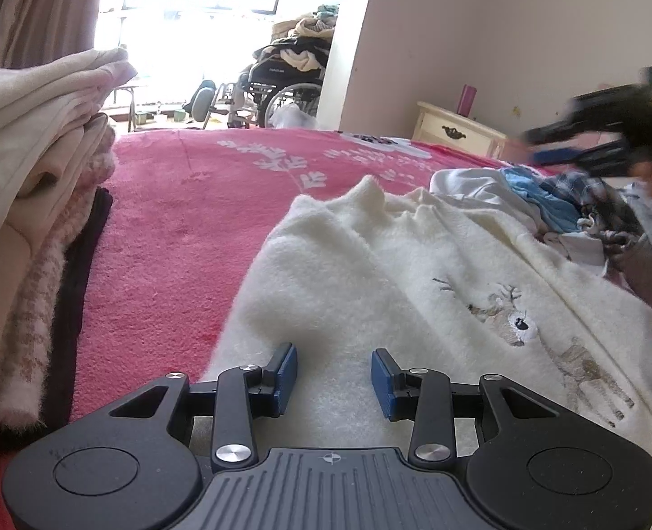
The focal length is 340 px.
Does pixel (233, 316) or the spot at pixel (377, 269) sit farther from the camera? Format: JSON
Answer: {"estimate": "spot at pixel (377, 269)"}
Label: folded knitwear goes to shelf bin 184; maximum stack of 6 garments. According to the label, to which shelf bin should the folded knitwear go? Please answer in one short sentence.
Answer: The folded knitwear should go to shelf bin 184.
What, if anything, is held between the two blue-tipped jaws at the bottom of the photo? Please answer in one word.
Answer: Nothing
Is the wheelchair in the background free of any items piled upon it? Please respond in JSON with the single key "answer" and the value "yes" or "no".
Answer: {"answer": "no"}
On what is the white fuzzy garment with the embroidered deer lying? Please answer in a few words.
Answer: On a pink blanket
